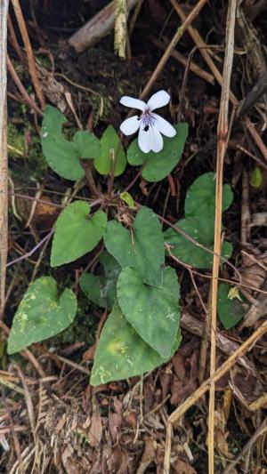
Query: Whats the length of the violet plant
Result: 0.11 meters.
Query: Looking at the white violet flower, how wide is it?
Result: 0.02 meters.
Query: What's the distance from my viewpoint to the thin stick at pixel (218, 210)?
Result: 0.30 meters.
